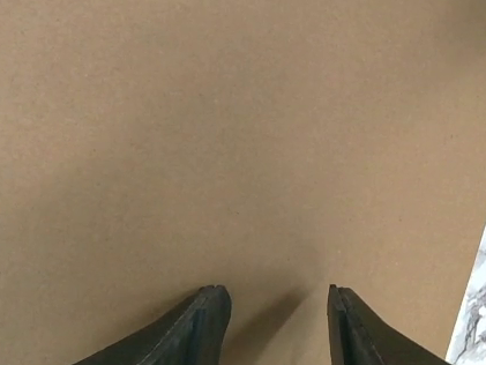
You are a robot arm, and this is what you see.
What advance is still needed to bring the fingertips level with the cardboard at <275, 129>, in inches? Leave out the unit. 1.6
